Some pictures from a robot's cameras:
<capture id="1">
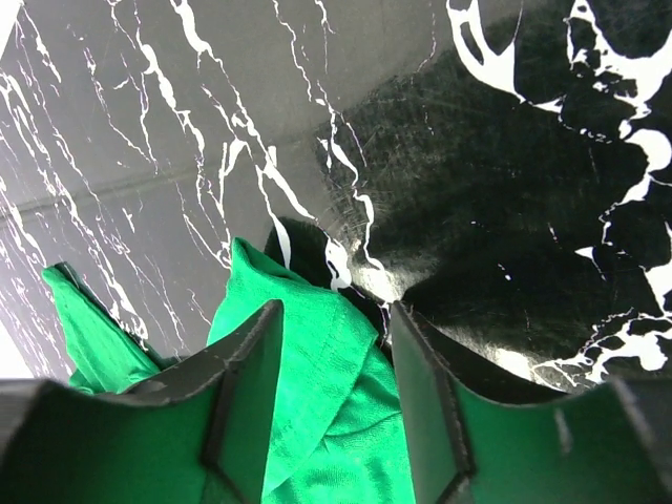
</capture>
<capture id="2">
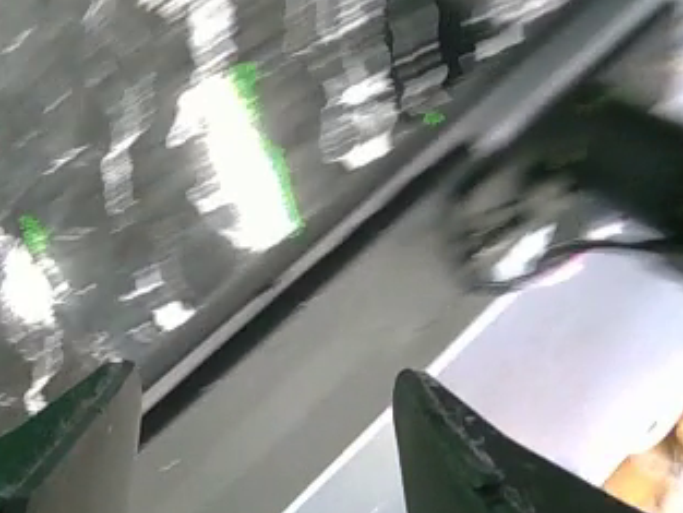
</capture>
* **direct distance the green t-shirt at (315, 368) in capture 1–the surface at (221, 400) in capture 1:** 10.4 cm
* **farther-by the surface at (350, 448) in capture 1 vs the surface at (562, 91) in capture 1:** 8.2 cm
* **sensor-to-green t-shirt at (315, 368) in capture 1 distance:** 17.4 cm
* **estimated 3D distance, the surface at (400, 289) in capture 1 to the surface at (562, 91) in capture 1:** 7.9 cm
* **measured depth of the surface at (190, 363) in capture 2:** 33.3 cm
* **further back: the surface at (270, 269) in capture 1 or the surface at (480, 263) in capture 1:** The surface at (270, 269) in capture 1
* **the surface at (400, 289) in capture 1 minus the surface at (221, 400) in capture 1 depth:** 7.5 cm
